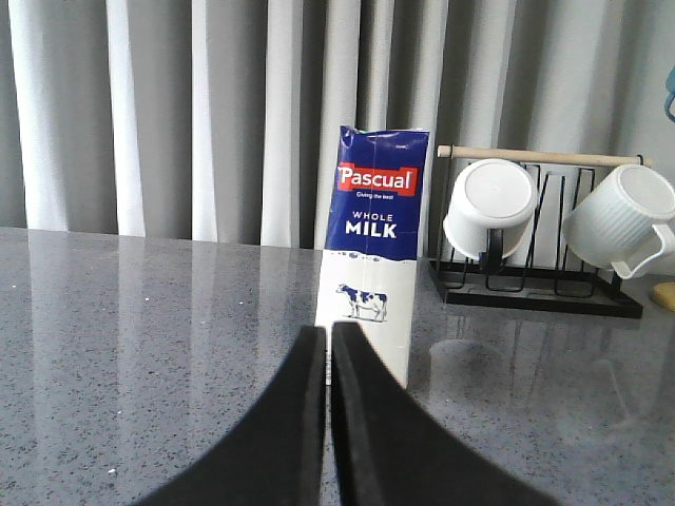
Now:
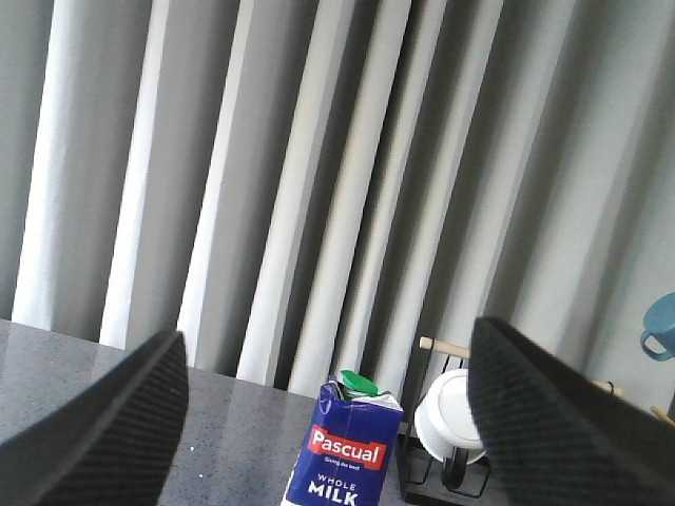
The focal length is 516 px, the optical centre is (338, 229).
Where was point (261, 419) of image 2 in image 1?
[292, 266]
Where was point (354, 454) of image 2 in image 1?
[386, 183]
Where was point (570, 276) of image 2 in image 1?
[583, 69]
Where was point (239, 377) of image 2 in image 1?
[264, 244]
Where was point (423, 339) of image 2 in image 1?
[441, 148]
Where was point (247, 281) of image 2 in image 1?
[253, 147]
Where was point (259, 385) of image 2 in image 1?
[286, 247]
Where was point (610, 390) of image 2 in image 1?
[639, 162]
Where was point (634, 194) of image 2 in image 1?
out of view
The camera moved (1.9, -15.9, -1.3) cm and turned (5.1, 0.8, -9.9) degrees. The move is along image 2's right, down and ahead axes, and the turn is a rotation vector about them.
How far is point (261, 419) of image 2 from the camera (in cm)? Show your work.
Same point in image 1: (292, 266)
Lens distortion: small
With the camera's turn undone = (292, 266) rotated by (-5.1, -0.8, 9.9) degrees = (275, 303)
Parallax in y = 303 − 419 = -116 px
Pixels from centre = 303 − 229 = 74 px
Depth = (focal length × move down − pixels from centre × move ahead) ÷ parallax = (516 × (-15.9) − 74 × (-1.3)) ÷ (-116) = (-8204.4 − (-96.2)) ÷ (-116) = -8108.2 ÷ (-116) = 69.9 cm
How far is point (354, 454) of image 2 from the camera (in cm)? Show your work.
Same point in image 1: (386, 183)
Lens distortion: small
With the camera's turn undone = (386, 183) rotated by (-5.1, -0.8, 9.9) degrees = (382, 237)
Parallax in y = 237 − 454 = -217 px
Pixels from centre = 237 − 229 = 8 px
Depth = (focal length × move down − pixels from centre × move ahead) ÷ parallax = (516 × (-15.9) − 8 × (-1.3)) ÷ (-217) = (-8204.4 − (-10.4)) ÷ (-217) = -8194 ÷ (-217) = 37.8 cm
